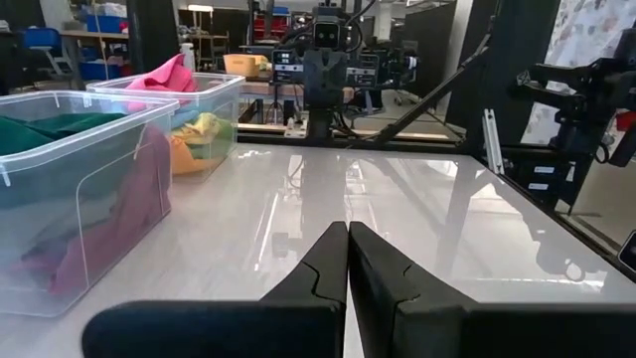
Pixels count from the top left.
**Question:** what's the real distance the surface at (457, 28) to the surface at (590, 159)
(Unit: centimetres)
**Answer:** 312 cm

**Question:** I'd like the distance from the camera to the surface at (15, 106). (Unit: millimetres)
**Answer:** 380 mm

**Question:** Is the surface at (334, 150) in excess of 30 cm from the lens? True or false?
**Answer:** True

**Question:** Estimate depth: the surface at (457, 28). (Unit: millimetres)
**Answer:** 3280 mm

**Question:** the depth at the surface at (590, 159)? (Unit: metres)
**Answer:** 0.69 m

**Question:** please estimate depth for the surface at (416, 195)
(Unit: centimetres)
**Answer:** 55 cm

